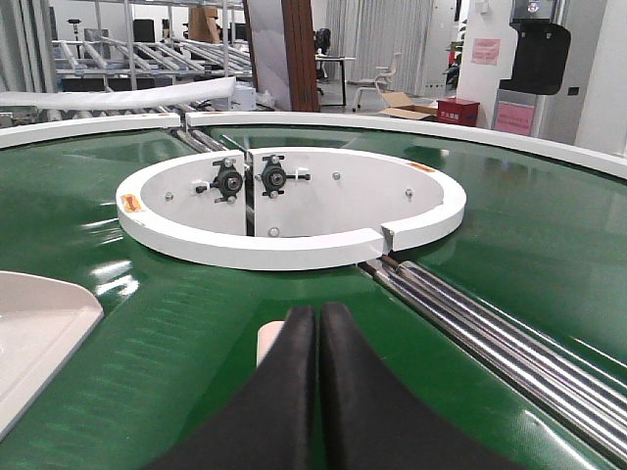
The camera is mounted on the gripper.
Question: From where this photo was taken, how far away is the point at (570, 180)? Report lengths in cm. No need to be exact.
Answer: approx. 114 cm

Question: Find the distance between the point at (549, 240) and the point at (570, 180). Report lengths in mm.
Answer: approx. 417 mm

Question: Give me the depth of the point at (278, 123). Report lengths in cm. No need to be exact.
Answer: approx. 166 cm

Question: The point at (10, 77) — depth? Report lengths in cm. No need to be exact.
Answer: approx. 208 cm

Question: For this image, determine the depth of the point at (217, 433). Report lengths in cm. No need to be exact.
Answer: approx. 7 cm

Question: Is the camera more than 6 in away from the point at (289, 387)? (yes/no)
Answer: no

